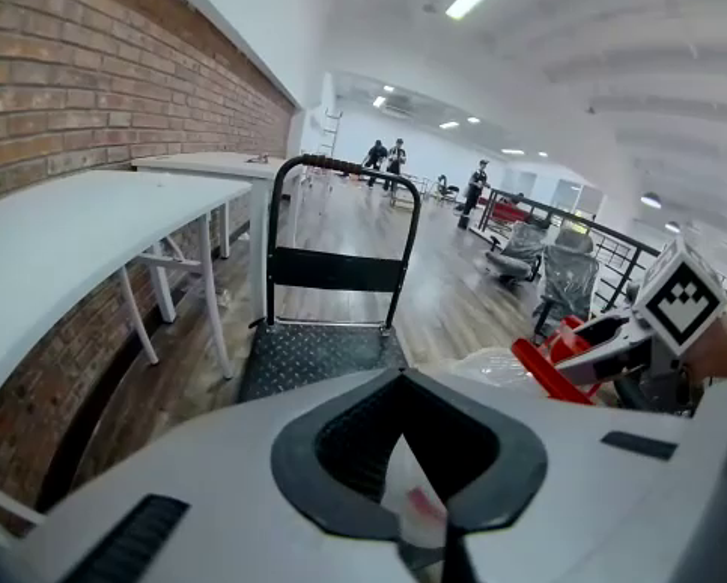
- Work out how far the surface at (604, 229) is from the surface at (432, 286).
- 7.4 ft
- Work out how far the surface at (237, 288) is from the surface at (231, 107).
- 3.9 ft
- Work out how far the surface at (526, 333) is from the surface at (393, 252).
- 4.9 ft
- Work out how far the surface at (432, 286) is from the camera's viewpoint.
- 6.2 ft
